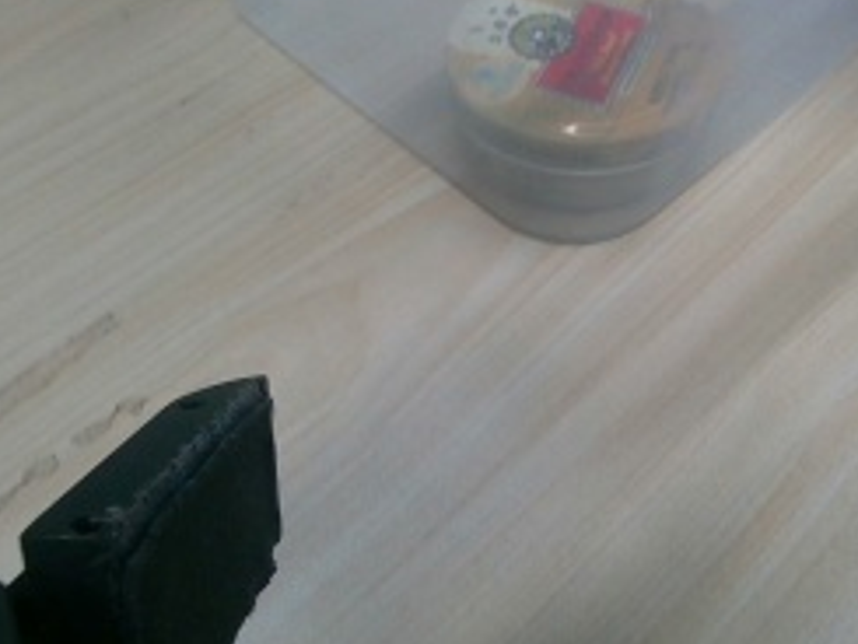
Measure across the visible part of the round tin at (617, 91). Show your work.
Actual size ≈ 7.2 cm
Edges: (465, 127), (724, 67)
Size in pixels = sqrt((724 - 465)^2 + (127 - 67)^2) = 266 px
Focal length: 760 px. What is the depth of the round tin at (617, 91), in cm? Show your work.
Depth = focal length * actual size / size in pixels = 760 * 7.2 / 266 = 20.6 cm
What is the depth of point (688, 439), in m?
0.171
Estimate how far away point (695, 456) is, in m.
0.169
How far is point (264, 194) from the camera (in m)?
0.211
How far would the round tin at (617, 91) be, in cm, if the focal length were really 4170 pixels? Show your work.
Depth = focal length * actual size / size in pixels = 4170 * 7.2 / 266 = 112.9 cm
